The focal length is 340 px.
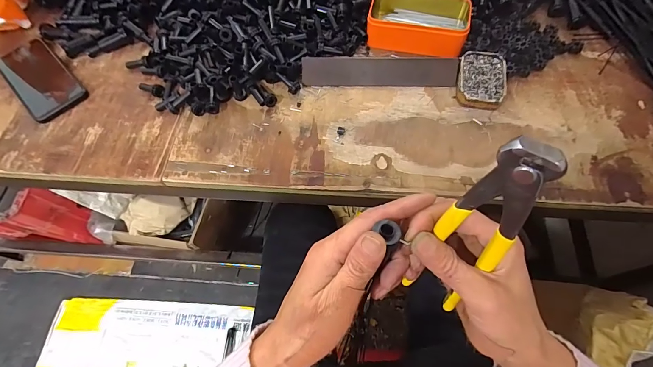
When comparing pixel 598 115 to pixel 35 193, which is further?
pixel 35 193

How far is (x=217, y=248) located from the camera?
3.563 ft

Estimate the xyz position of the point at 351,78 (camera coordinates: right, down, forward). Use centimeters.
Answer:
(3.6, -15.1, 48.0)

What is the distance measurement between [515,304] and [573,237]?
2.916 ft

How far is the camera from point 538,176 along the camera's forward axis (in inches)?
6.46

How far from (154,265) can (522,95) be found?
112.7cm

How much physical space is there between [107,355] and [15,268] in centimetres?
42.5

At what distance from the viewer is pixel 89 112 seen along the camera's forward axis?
1.576 feet

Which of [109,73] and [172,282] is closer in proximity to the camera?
[109,73]

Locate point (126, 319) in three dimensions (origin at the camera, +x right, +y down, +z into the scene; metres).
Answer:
(-0.603, 0.412, 1.050)

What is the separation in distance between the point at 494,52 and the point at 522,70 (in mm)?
47

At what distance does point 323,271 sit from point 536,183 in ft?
0.453

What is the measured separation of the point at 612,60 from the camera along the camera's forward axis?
46.4 cm

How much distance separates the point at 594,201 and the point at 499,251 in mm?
270

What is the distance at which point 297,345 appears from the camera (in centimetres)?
22.7

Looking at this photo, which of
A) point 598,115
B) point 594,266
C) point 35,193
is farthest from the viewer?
point 594,266

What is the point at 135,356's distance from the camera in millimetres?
1007

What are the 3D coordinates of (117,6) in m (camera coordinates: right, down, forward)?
(-0.327, -0.278, 0.536)

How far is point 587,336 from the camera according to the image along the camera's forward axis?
43.2cm

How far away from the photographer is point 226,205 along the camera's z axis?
107.1 cm

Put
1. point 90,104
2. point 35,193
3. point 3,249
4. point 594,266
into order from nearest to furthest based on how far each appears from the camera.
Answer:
point 90,104 → point 35,193 → point 594,266 → point 3,249

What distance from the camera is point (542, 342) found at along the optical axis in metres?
0.221
